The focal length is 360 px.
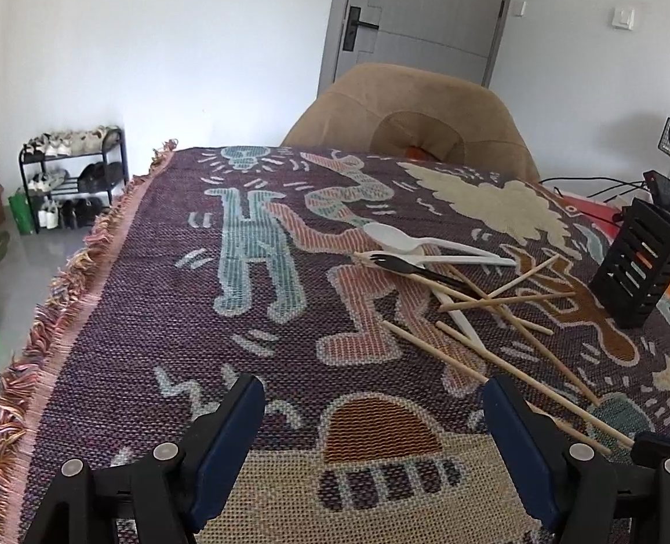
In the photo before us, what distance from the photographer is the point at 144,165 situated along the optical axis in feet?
5.511

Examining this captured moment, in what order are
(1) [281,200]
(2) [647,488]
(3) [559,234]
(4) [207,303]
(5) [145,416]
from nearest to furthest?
1. (2) [647,488]
2. (5) [145,416]
3. (4) [207,303]
4. (1) [281,200]
5. (3) [559,234]

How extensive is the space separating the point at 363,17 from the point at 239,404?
70.25 inches

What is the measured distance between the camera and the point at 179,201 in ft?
1.244

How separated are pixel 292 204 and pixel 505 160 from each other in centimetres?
54.2

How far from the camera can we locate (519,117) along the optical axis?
138.3cm

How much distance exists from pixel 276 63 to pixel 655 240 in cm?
167.5

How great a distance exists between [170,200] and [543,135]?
1.433 m

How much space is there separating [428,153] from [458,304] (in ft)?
1.919

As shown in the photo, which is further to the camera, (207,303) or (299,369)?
(207,303)

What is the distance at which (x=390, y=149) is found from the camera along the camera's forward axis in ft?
2.461

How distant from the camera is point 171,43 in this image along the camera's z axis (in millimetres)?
1320

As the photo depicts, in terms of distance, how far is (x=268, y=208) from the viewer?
0.384 meters

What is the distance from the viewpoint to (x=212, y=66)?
4.716ft

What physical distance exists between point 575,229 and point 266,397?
1.717ft

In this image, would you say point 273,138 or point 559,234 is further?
point 273,138

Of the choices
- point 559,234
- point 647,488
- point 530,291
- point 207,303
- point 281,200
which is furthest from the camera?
point 559,234

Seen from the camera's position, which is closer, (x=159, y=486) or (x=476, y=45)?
(x=159, y=486)

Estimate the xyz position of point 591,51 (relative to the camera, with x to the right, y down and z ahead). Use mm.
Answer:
(910, -835, 870)

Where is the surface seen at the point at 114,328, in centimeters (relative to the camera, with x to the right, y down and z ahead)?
(-16.0, 3.9, 22.0)

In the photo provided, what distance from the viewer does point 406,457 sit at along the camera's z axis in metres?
0.173

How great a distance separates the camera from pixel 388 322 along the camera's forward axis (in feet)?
0.797

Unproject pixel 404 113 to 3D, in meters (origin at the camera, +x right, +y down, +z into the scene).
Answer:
(0.148, -0.356, 0.735)
